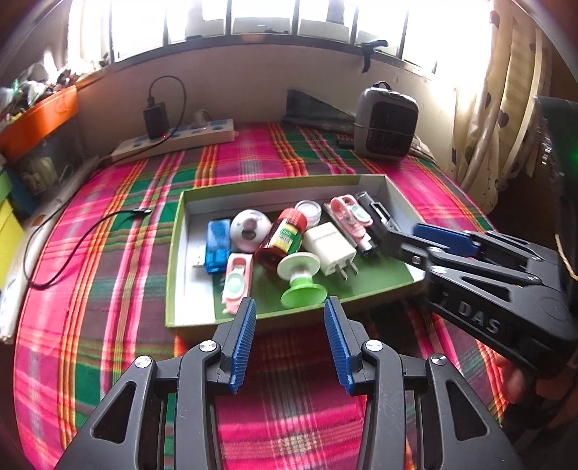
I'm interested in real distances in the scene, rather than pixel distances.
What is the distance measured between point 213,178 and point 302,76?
0.33m

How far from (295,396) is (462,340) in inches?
6.58

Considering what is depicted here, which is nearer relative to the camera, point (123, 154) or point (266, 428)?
point (266, 428)

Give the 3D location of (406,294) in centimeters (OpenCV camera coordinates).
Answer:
(10.4, 4.3, 17.4)

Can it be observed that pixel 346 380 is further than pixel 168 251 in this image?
No

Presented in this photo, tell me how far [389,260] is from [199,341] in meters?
0.19

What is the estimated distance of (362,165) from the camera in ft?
1.14

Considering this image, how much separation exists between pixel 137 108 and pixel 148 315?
47.5 centimetres

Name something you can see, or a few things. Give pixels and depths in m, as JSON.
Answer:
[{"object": "plaid cloth", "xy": [108, 253], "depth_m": 0.194}]

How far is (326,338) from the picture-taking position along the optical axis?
0.16m

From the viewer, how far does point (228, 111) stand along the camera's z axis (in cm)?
42.4

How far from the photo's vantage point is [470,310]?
0.06 meters

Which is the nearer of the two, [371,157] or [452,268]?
[452,268]

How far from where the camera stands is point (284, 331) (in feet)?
0.53

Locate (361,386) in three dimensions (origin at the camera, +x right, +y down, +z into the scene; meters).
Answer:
(0.026, 0.050, 0.064)

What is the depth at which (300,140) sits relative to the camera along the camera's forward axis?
0.40 m

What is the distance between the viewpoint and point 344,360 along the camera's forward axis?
2.94 inches

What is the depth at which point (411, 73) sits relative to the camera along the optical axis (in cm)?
39.1
